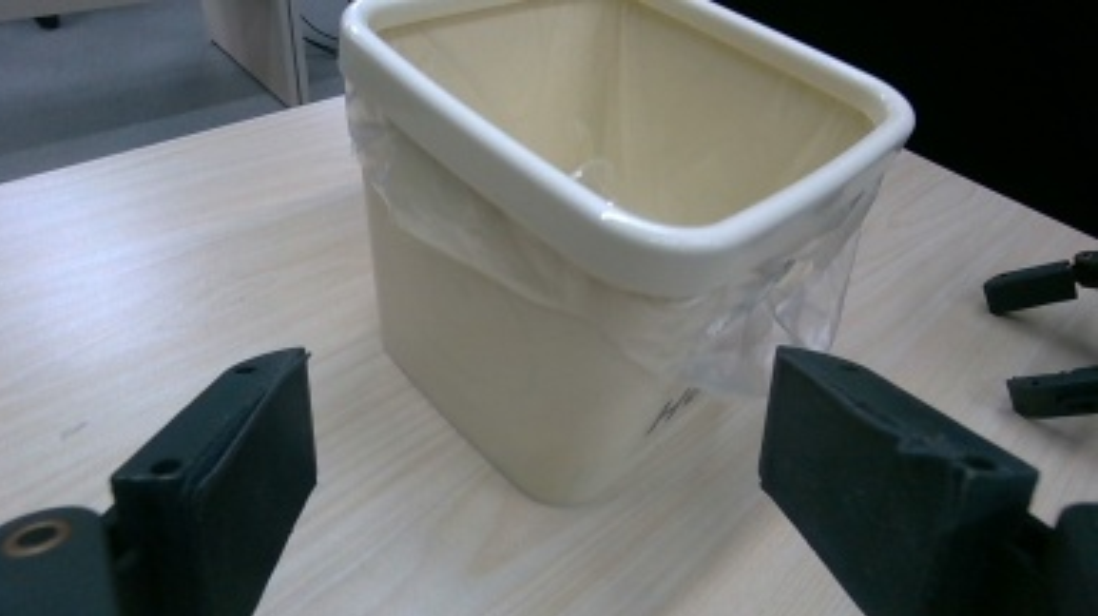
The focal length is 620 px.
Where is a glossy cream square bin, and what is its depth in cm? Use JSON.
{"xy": [626, 155], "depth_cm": 31.9}
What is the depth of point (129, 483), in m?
0.062
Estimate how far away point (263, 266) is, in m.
0.342
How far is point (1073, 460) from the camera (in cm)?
31.0
